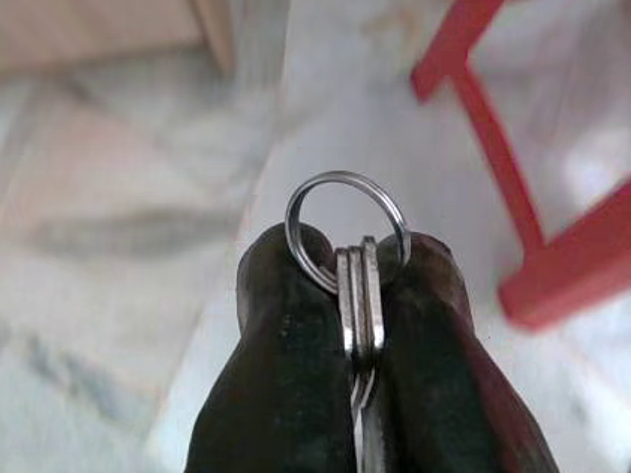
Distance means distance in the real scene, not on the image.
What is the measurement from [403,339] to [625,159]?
726 millimetres

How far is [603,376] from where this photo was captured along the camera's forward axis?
63.4 cm

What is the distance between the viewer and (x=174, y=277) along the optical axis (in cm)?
68.7

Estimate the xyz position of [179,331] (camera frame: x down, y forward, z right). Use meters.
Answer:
(0.105, 0.669, -0.152)

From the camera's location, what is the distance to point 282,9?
777 millimetres

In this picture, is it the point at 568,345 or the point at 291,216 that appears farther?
the point at 568,345

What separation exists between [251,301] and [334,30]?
736 mm

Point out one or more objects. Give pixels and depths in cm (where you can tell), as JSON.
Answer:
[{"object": "silver key ring", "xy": [343, 226]}, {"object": "keys", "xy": [360, 303], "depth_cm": 7.8}]

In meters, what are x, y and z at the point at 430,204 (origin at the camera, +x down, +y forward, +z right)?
(-0.037, 0.691, 0.130)

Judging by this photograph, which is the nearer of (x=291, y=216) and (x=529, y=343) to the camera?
(x=291, y=216)

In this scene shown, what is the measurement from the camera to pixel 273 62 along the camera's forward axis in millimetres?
754

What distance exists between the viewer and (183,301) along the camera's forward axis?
0.678 m

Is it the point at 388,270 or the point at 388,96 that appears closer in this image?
the point at 388,270

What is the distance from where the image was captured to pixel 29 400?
0.657 meters

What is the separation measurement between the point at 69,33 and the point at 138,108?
0.159 metres

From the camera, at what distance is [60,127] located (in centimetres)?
75.9

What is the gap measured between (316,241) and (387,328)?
0.020m

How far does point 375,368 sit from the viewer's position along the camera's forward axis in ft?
0.241
